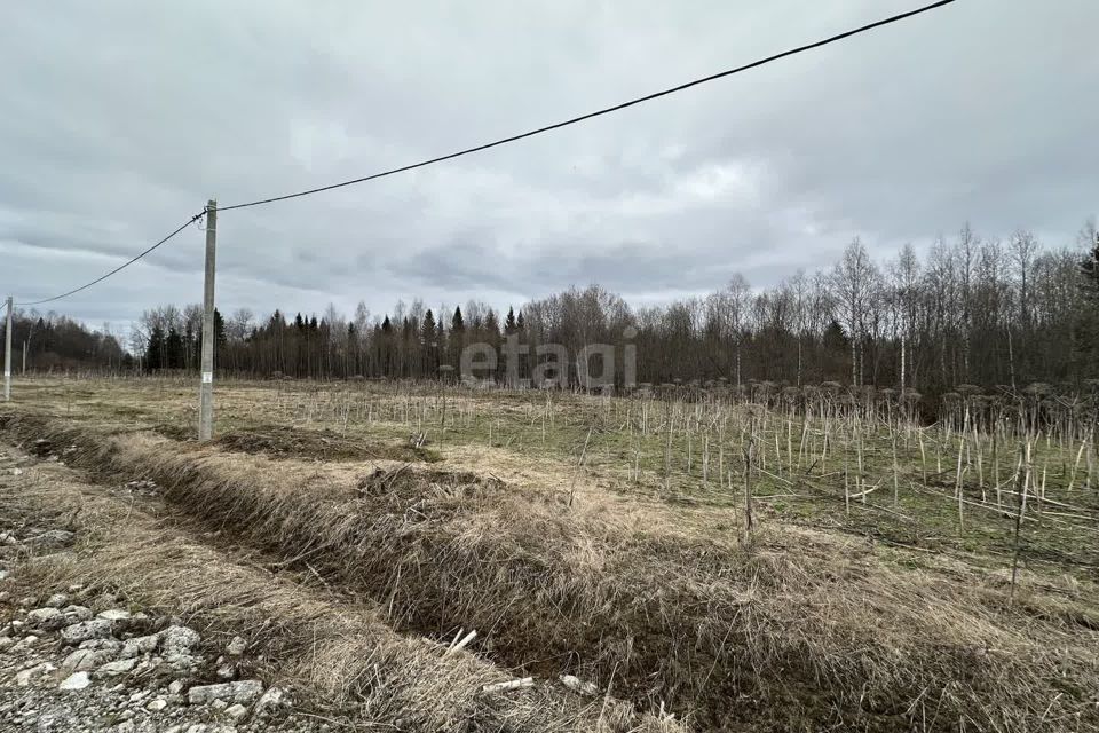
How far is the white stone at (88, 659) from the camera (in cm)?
229.6
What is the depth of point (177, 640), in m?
2.52
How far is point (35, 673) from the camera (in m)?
2.19
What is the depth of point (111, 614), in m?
2.70
